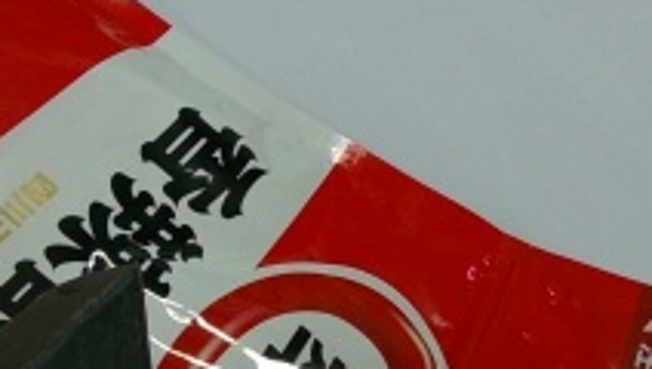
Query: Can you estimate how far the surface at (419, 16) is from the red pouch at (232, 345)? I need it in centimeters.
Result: About 14.1 cm
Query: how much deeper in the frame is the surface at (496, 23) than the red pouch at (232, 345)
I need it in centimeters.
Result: About 10.4 cm
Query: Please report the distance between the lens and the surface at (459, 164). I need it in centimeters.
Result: About 19.7 cm
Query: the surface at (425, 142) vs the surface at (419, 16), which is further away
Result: The surface at (419, 16)
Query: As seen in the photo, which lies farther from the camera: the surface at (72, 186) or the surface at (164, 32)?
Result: The surface at (164, 32)
